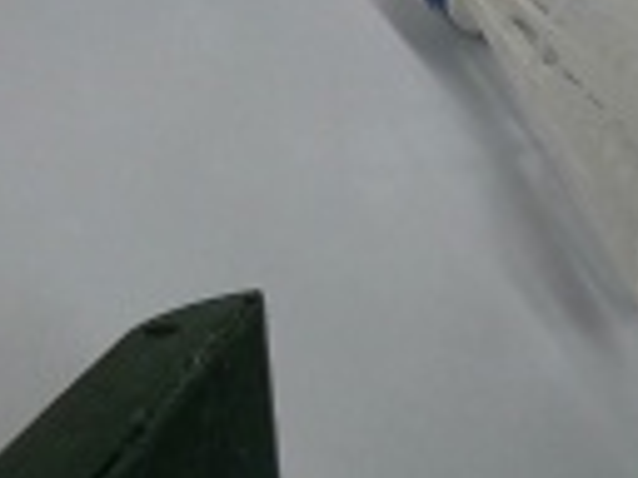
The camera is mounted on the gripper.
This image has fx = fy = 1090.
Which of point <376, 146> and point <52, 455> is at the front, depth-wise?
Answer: Point <52, 455>
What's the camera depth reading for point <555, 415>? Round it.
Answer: Approximately 16 centimetres
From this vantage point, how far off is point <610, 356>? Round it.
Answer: Approximately 16 centimetres
